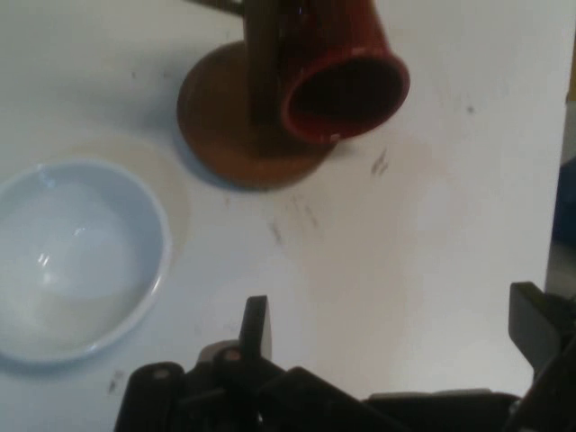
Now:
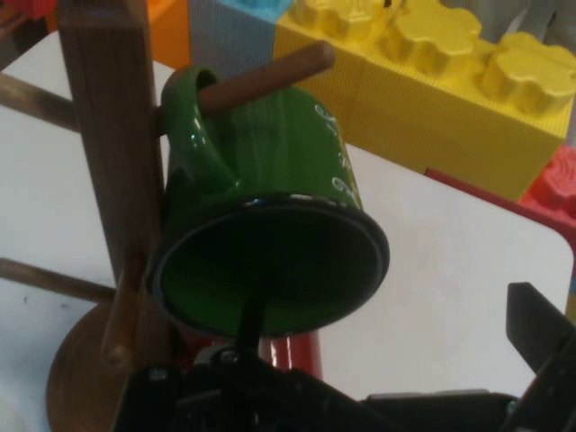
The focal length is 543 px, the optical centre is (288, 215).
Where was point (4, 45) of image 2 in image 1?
out of view
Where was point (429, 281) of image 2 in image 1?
[458, 12]
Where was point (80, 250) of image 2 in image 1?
[163, 33]
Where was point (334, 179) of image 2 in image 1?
moved
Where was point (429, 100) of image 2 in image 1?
out of view
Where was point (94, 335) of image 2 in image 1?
[199, 88]
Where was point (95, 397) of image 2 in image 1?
[215, 129]
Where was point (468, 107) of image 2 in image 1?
out of view
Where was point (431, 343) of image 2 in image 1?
[466, 59]
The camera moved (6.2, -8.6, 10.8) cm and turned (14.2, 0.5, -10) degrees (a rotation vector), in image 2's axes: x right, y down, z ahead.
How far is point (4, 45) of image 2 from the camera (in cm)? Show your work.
Same point in image 1: out of view, so can't triangulate
Estimated depth ≈ 73.4 cm
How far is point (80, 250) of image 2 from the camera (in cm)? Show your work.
Same point in image 1: (163, 33)
Lens distortion: small
Without the rotation = (163, 33) rotated by (-14.2, -0.5, 10) degrees = (185, 155)
Parallax in x = 185 - 80 = 105 px
Pixels from centre = 185 - 288 = -103 px
Depth = (focal length × move right - pixels from centre × move ahead) / parallax = (543 × 6.2 - (-103) × 10.8) / 105 = (3366.6 - (-1112.4)) / 105 = 4479 / 105 = 42.7 cm
